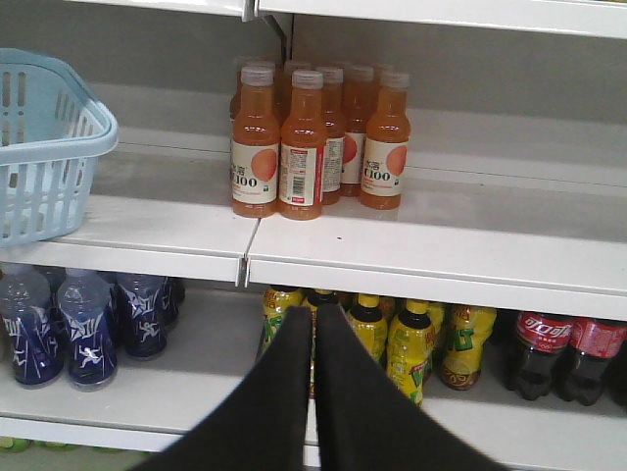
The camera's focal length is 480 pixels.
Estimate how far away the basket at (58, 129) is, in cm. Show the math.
True span ≈ 23.6 cm
Edges: (58, 60), (58, 235)
Apparent span = 235 - 60 = 175 px
Distance = focal length · true span / apparent span = 480 · 23.6 / 175 = 64.7 cm
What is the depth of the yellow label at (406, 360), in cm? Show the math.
True span ≈ 5.5 cm
Edges: (388, 357), (426, 365)
Apparent span = √((426 - 388)² + (365 - 357)²) = 39 px
Distance = focal length · true span / apparent span = 480 · 5.5 / 39 = 67.7 cm
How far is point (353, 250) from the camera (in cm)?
61.4
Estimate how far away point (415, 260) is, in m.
0.60
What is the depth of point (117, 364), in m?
0.82
